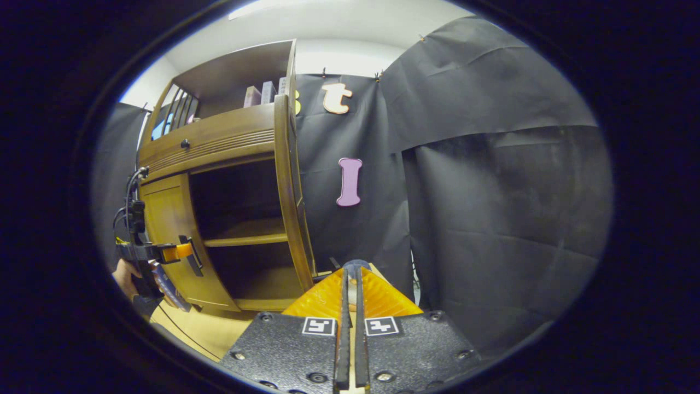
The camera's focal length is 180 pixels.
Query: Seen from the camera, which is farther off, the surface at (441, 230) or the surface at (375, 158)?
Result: The surface at (375, 158).
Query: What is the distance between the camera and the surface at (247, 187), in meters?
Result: Roughly 0.679 metres.
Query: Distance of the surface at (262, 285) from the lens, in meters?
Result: Roughly 0.603 metres.
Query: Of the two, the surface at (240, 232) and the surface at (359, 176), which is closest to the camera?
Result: The surface at (240, 232).
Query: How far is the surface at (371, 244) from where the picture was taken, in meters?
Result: Roughly 1.127 metres.
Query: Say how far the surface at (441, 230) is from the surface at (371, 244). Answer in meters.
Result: Roughly 0.564 metres.
